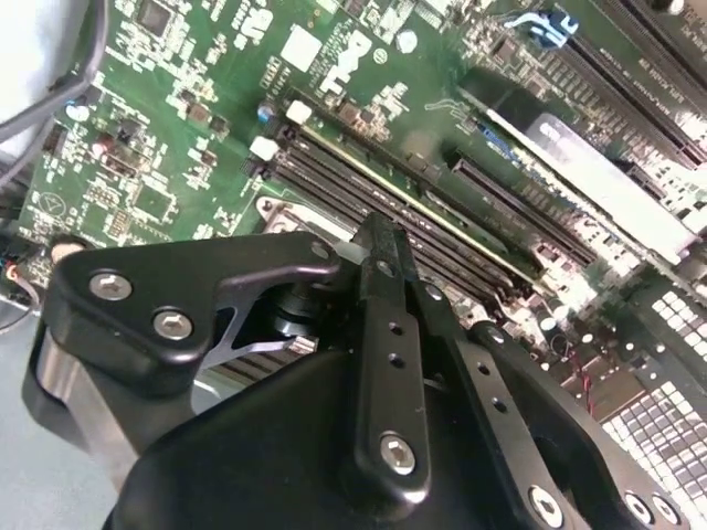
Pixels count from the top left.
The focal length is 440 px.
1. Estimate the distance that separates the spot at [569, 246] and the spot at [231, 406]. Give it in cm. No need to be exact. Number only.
19
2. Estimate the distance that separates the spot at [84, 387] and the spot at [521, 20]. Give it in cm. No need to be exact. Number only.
18
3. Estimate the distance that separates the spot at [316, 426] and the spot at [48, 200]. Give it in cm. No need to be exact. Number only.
21
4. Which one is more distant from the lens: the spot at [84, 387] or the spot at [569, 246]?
spot at [569, 246]
